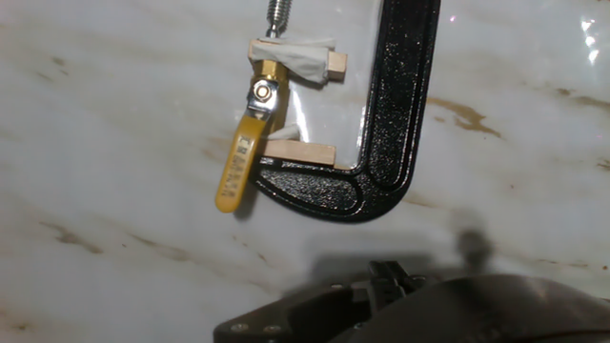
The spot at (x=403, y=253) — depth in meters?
0.353 m
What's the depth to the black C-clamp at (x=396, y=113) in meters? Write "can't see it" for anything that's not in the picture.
0.342 m
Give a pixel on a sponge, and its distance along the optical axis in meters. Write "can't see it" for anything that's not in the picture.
can't see it
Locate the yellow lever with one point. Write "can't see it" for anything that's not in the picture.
(x=242, y=156)
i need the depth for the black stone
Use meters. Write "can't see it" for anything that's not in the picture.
can't see it
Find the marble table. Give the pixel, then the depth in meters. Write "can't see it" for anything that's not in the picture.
(x=113, y=95), 0.356 m
